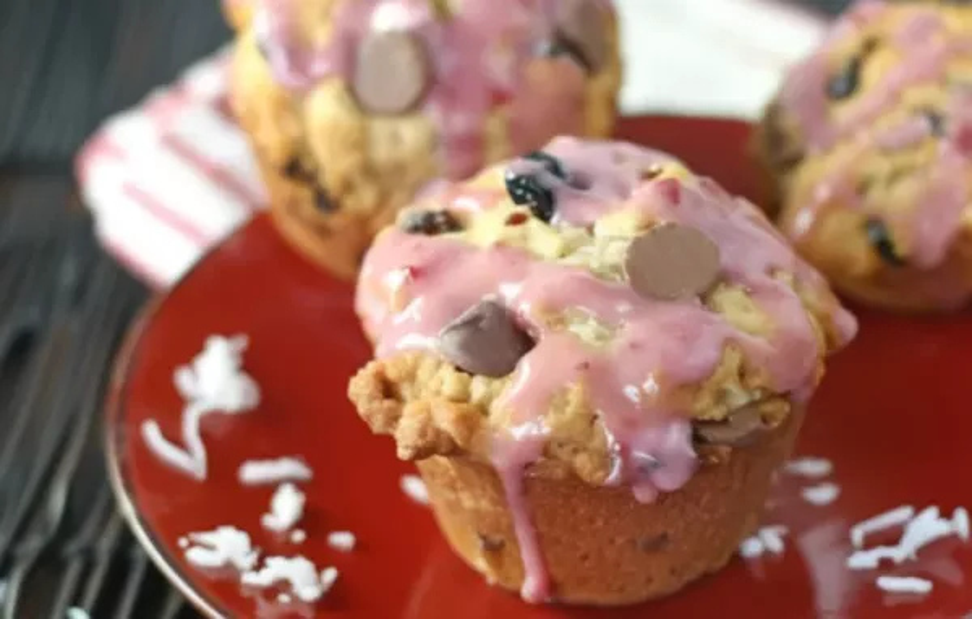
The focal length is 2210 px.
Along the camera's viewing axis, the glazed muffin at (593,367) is 31.9 centimeters out.
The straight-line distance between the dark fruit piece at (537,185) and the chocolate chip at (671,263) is 3.1 centimeters.
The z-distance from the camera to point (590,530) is 33.8 centimeters.
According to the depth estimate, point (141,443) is 37.8 centimeters from the camera.
